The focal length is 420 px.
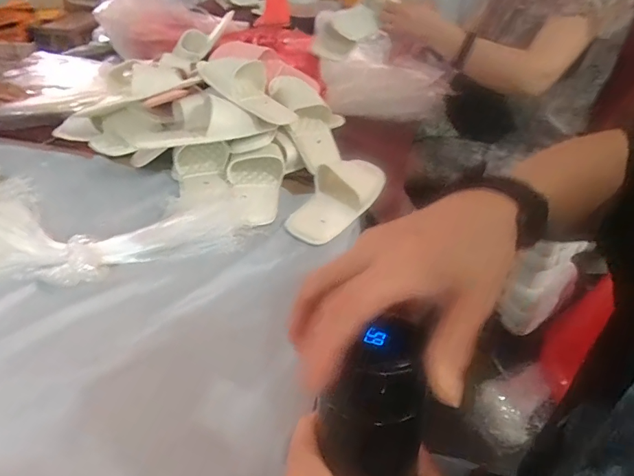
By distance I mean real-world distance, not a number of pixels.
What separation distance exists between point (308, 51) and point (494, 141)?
0.58 metres

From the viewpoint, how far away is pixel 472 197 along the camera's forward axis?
0.26m

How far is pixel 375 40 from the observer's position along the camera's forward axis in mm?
1256

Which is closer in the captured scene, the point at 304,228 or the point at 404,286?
the point at 404,286

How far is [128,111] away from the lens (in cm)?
81.5

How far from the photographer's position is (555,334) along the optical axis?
2.399 feet

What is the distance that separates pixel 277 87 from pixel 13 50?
6.936 ft

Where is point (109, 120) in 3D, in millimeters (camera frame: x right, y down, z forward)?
(-415, -234, 837)

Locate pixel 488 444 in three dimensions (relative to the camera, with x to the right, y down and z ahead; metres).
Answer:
(0.279, 0.335, 0.681)

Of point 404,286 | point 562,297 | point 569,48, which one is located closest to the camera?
point 404,286

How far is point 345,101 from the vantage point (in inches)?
41.48

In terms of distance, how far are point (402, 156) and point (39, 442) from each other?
3.157 ft

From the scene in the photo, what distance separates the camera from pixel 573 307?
2.342ft

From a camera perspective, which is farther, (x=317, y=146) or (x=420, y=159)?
(x=420, y=159)

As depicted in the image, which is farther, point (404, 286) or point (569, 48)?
point (569, 48)

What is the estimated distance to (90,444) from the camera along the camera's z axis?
38.6cm

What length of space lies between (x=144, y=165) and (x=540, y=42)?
0.85 m

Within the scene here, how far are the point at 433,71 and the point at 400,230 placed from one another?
939 millimetres

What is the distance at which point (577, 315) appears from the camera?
715mm

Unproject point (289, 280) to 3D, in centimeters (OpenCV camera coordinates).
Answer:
(-3.7, 5.7, 56.4)

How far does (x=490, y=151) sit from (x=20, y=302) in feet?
3.56

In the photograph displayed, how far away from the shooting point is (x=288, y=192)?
74.2cm

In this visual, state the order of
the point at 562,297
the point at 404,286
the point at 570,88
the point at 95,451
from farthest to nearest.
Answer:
the point at 570,88, the point at 562,297, the point at 95,451, the point at 404,286
